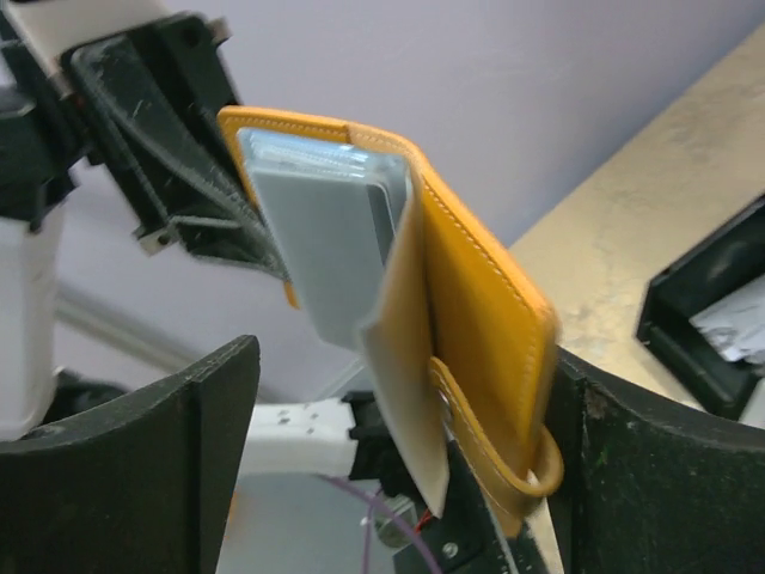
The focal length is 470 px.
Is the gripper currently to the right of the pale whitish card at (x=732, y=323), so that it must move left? No.
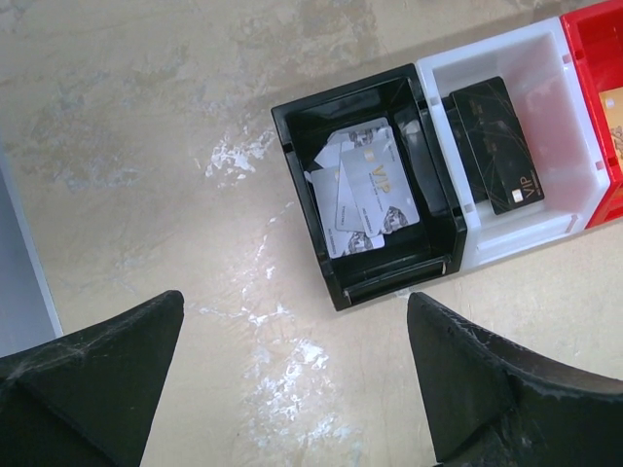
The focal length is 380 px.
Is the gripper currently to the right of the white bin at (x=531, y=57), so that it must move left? No.
